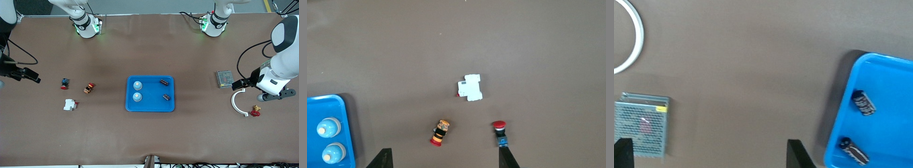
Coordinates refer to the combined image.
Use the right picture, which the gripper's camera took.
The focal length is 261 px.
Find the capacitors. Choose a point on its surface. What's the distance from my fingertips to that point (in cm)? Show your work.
Where the fingertips would meet: at (709, 153), depth: about 16.4 cm
Capacitors: at (863, 102), depth: about 51.4 cm
Forward = object depth - fingertip depth = 51.4 - 16.4 = 35.0 cm
Right of the fingertips: about 28.3 cm
Down from the fingertips: about 3.3 cm
Distance = sqrt(forward^2 + right^2 + down^2) = sqrt(35.0^2 + 28.3^2 + 3.3^2) = 45.1 cm
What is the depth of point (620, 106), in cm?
49.7
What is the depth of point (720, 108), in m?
0.54
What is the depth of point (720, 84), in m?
0.53
